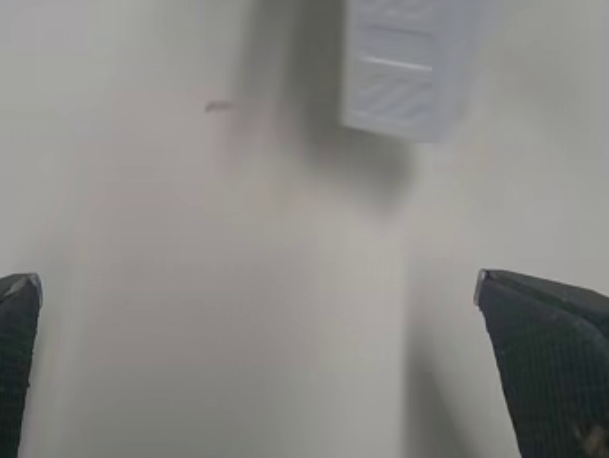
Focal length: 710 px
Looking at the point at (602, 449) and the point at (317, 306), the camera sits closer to the point at (602, 449).
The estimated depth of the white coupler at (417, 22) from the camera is 131 mm.
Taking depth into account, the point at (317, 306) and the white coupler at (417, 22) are 59 mm apart.
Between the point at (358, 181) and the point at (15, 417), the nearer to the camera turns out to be the point at (15, 417).
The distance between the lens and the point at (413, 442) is 131 mm.
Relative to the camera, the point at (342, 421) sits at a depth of 133 mm.
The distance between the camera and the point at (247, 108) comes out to 183 mm.
